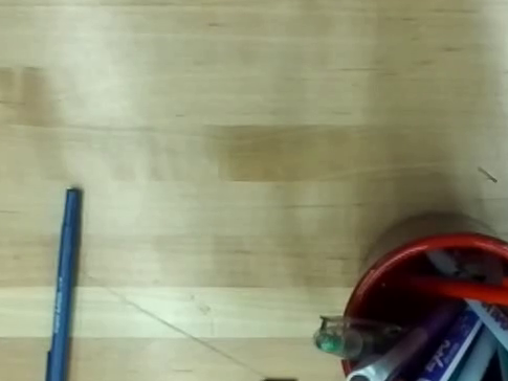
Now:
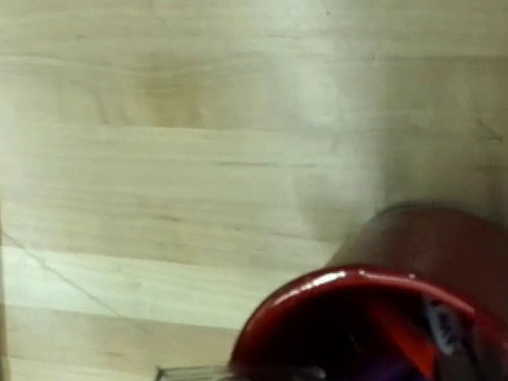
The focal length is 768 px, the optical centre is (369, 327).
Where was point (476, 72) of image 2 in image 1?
[478, 136]
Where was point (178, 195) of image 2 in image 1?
[250, 233]
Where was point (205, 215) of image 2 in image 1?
[272, 247]
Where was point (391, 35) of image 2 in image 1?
[420, 112]
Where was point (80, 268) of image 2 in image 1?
[156, 299]
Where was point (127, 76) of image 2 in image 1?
[215, 145]
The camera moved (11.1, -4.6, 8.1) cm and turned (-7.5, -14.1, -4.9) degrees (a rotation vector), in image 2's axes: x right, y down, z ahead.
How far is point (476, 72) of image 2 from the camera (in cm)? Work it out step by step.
Match in image 1: (478, 136)
Lens distortion: small
With the camera's turn undone = (478, 136) rotated by (7.5, 14.1, 4.9) degrees = (715, 26)
Parallax in x = 715 - 476 = 239 px
Pixels from centre = 715 - 369 = 346 px
Depth = (focal length · move right - pixels from centre · move ahead) / parallax = (768 · 11.1 - 346 · 8.1) / 239 = (8524.8 - 2802.6) / 239 = 5722.2 / 239 = 23.9 cm
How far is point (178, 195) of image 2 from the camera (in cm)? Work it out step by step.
Match in image 1: (250, 233)
Lens distortion: small
With the camera's turn undone = (250, 233) rotated by (7.5, 14.1, 4.9) degrees = (453, 127)
Parallax in x = 453 - 178 = 275 px
Pixels from centre = 453 - 369 = 84 px
Depth = (focal length · move right - pixels from centre · move ahead) / parallax = (768 · 11.1 - 84 · 8.1) / 275 = (8524.8 - 680.4) / 275 = 7844.4 / 275 = 28.5 cm
